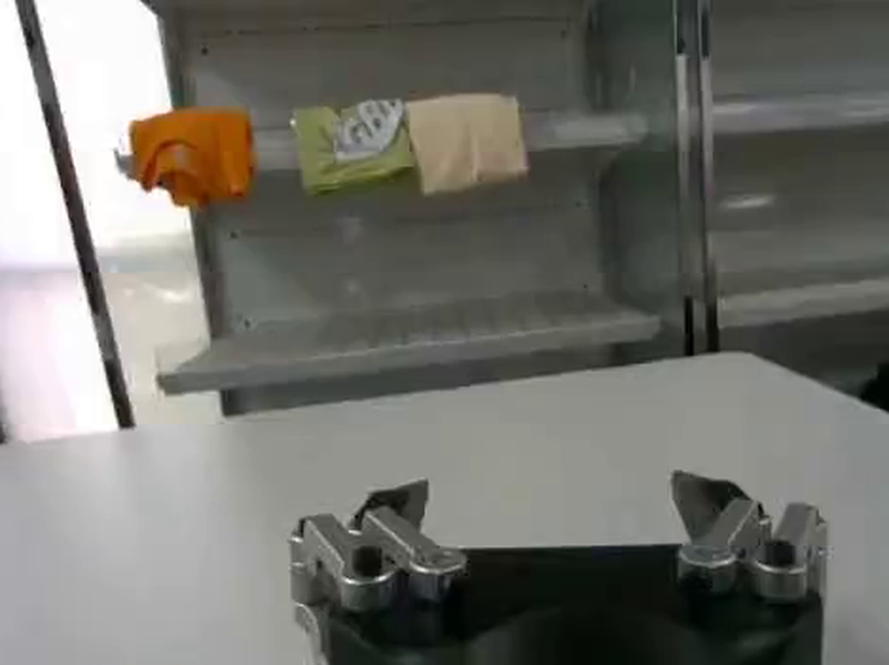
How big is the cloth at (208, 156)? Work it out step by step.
Actual size ≈ 18.9 cm
Endpoints: (133, 160), (252, 154)
Size in pixels = √((252 - 133)² + (160 - 154)²) = 119 px
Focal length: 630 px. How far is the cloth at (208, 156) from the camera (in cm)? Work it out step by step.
Distance from the camera = focal length × actual size / size in pixels = 630 × 18.9 / 119 = 100.1 cm
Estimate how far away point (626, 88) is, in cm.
128.0
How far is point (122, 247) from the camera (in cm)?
156.8
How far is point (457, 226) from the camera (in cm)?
146.5
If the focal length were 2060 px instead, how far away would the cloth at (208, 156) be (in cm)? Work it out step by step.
Distance from the camera = focal length × actual size / size in pixels = 2060 × 18.9 / 119 = 327.2 cm
